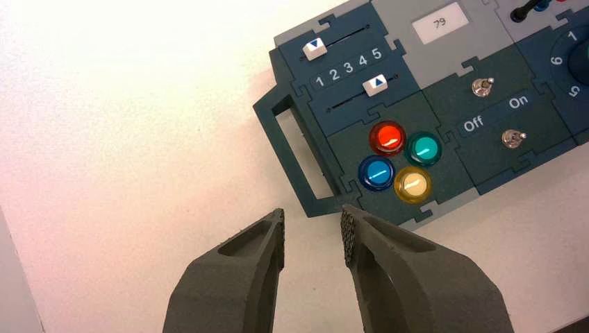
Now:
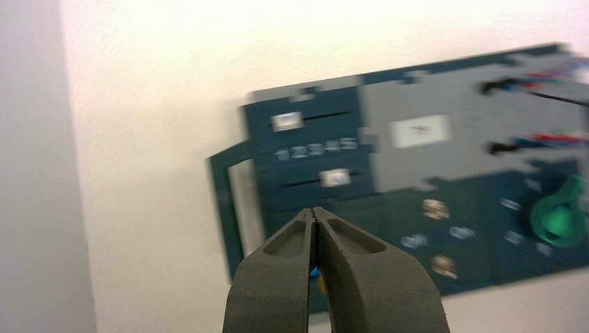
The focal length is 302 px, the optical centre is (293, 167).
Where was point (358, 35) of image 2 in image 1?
[223, 50]
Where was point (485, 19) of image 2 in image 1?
out of view
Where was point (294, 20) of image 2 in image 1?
[163, 60]
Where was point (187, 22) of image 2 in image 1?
[74, 99]
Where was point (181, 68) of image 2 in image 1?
[81, 138]
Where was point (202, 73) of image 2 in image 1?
[100, 136]
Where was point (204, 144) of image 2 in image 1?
[120, 197]
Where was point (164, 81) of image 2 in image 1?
[70, 155]
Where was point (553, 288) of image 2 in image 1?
[514, 211]
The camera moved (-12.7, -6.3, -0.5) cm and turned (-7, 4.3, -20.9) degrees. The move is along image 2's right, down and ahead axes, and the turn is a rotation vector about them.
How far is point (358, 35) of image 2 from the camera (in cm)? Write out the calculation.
In image 1: (223, 50)
Lens distortion: small
Corrected for the turn = (223, 50) rotated by (7, -4.3, 20.9) degrees = (251, -20)
Parallax in x = 251 - 358 = -107 px
Pixels from centre = 251 - 293 = -42 px
Depth = (focal length * move right - pixels from centre * move ahead) / parallax = (302 * (-12.7) - (-42) * (-0.5)) / (-107) = (-3835.4 - 21) / (-107) = -3856.4 / (-107) = 36.0 cm
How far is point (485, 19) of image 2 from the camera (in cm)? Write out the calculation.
In image 1: out of view, so can't triangulate
Depth by eye ≈ 36.8 cm
